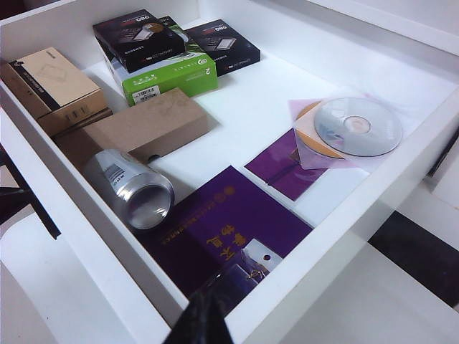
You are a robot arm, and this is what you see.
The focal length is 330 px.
Since the brown cardboard box seen at 54,91 won't move, the disc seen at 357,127 must go to the left in the image to meet it.
Horizontally in the image, the green-edged box seen at 190,71 is, relative to the brown cardboard box seen at 54,91, to the right.
The photo shows the purple booklet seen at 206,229, relative to the brown cardboard box seen at 54,91, on the right.
In this shot, the vertical image direction of the green-edged box seen at 190,71 with respect to the purple booklet is up.
The way the disc must go, vertically in the frame, to land at the green-edged box seen at 190,71 is up.
The vertical direction in the picture that takes the purple booklet to the brown cardboard box seen at 54,91 is up.
